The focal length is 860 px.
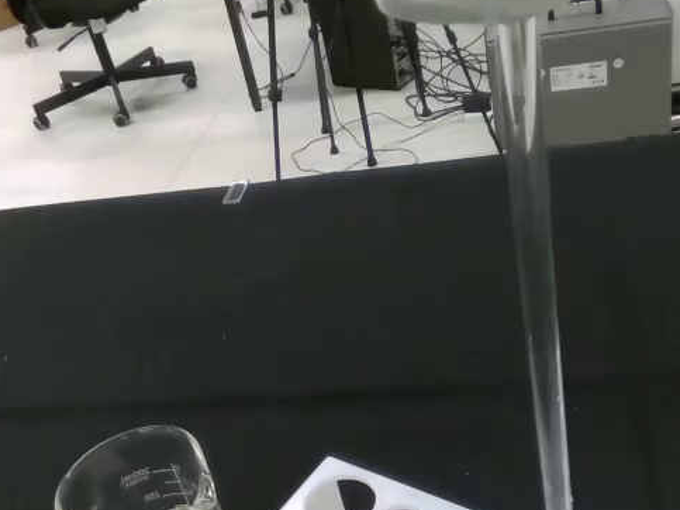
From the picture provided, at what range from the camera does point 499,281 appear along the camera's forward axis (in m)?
0.65

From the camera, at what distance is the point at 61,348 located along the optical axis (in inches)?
27.04

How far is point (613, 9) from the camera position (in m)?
2.18

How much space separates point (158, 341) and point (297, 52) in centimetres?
308.2

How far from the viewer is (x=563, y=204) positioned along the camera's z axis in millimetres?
730

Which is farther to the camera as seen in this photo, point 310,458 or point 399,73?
point 399,73

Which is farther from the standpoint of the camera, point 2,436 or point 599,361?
point 2,436

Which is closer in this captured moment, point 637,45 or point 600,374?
point 600,374

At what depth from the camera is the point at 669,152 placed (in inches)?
30.48

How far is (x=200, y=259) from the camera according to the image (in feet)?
2.52

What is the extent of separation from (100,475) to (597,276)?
1.248 feet

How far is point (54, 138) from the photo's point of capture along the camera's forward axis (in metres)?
3.30

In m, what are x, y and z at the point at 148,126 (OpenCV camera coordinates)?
(-0.705, -0.476, 3.228)

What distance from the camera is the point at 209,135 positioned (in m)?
3.03

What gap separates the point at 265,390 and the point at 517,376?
0.560 ft

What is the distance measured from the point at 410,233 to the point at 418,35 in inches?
99.57

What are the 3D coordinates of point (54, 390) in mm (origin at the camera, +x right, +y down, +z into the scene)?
(-209, 100, 639)
